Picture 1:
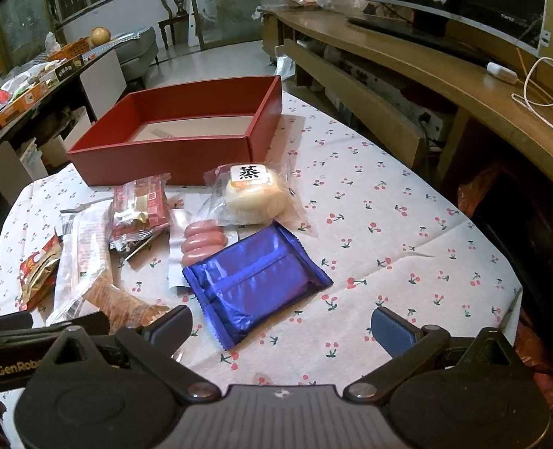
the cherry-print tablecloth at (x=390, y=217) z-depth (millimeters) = 270
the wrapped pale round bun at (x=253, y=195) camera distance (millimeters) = 247
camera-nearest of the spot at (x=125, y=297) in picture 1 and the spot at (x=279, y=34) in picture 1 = spot at (x=125, y=297) in picture 1
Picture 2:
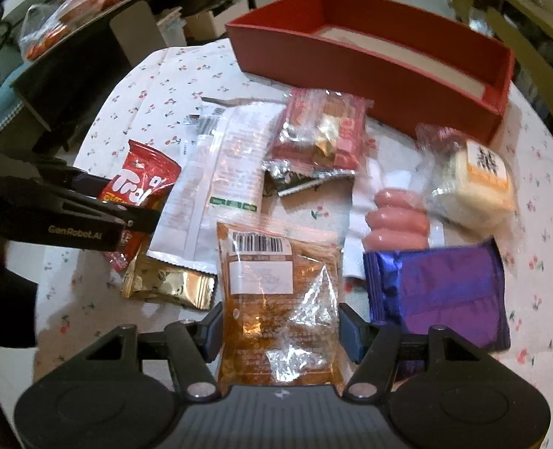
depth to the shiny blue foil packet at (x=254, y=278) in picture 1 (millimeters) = 217
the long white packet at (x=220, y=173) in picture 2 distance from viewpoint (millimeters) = 185
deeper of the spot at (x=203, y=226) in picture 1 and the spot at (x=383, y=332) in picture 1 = spot at (x=203, y=226) in picture 1
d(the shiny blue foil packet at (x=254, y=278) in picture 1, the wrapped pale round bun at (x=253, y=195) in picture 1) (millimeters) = 76
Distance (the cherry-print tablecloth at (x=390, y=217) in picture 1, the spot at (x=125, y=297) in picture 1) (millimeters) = 261
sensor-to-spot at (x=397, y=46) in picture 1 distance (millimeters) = 360
